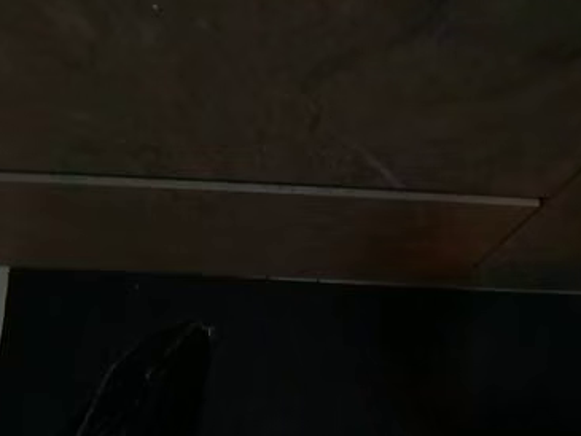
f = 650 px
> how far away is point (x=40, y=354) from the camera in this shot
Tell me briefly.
Point (x=40, y=354) appears at a camera distance of 74.1cm.
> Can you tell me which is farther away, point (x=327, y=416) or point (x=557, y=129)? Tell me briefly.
When point (x=327, y=416) and point (x=557, y=129) are compared by camera distance, the farther is point (x=327, y=416).
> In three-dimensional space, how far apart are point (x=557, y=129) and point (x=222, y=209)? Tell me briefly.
As the crow flies, point (x=557, y=129) to point (x=222, y=209) is 23.5cm.
